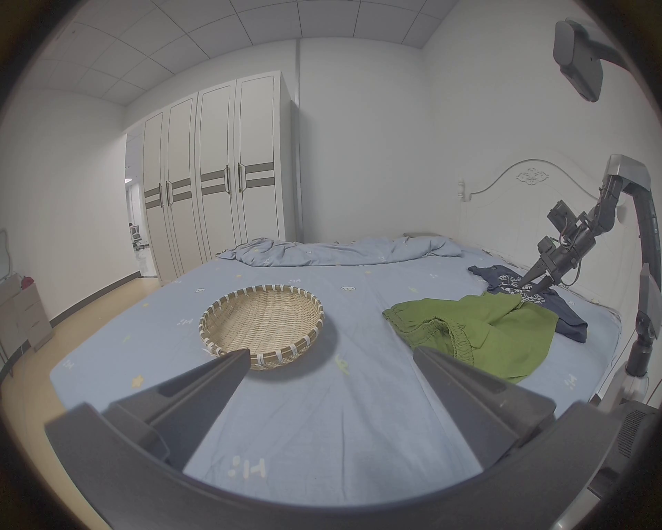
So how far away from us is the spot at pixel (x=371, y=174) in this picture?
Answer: 5.6 ft
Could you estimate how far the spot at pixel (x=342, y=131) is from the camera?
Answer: 5.2 ft
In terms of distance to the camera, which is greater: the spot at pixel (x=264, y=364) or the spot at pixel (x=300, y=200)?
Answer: The spot at pixel (x=300, y=200)
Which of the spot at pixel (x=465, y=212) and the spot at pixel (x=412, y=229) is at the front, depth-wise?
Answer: The spot at pixel (x=465, y=212)
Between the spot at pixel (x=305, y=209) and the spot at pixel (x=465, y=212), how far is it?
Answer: 5.0 ft
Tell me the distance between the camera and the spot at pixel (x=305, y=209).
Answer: 6.0 ft
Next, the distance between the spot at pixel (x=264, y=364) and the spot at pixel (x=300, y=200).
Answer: 5.8 ft
